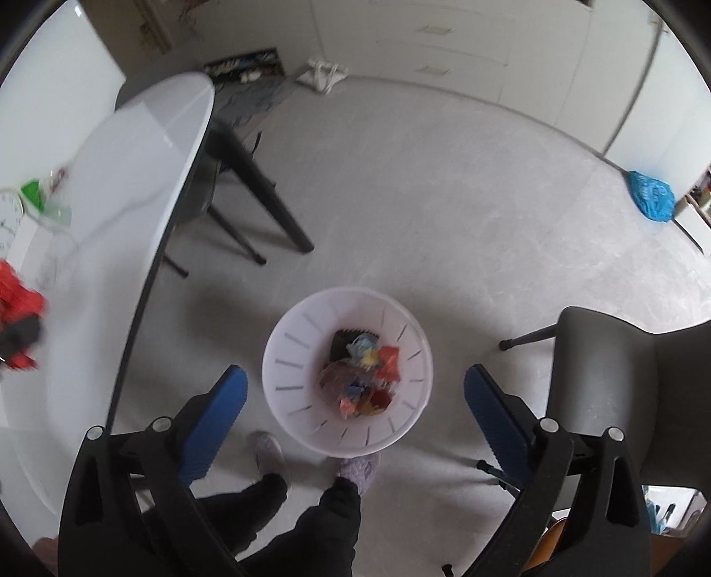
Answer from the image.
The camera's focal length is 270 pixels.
The point at (x=380, y=75): more than 100cm from the lens or not? True or false?
Answer:
true
What's the difference between how far the point at (x=472, y=140) is and how far the point at (x=566, y=333) is from the camera? Measure in cm. No need to be exact.
Answer:
75cm
Depth order question: does the point at (x=376, y=445) come after the point at (x=348, y=128) going away from the camera? True or false?
Answer:
false
Pick the nearer of the point at (x=190, y=265) and the point at (x=581, y=293).
Answer:
the point at (x=581, y=293)
